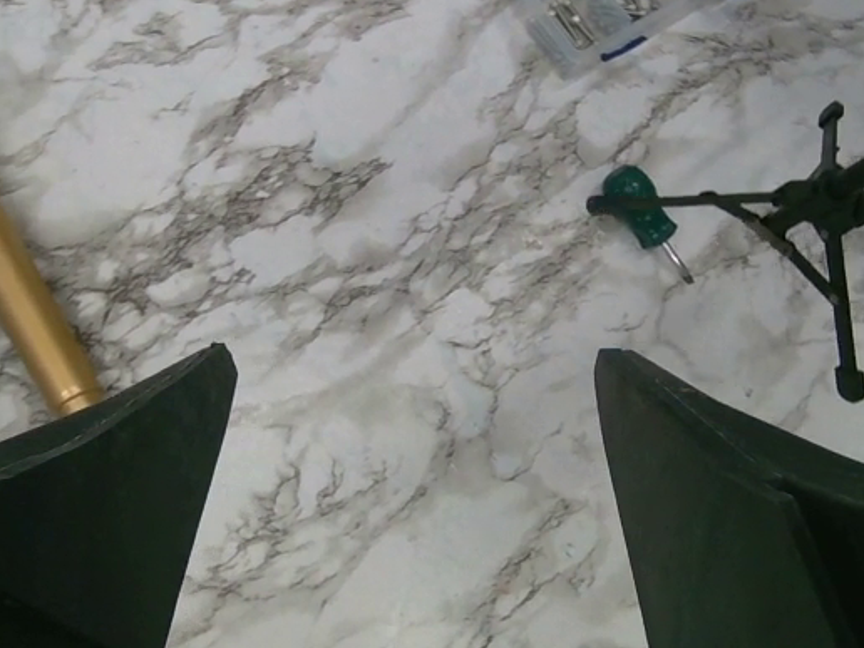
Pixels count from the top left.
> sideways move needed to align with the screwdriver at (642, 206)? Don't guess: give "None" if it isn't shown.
5.6 in to the right
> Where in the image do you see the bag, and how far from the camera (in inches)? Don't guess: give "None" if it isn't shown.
None
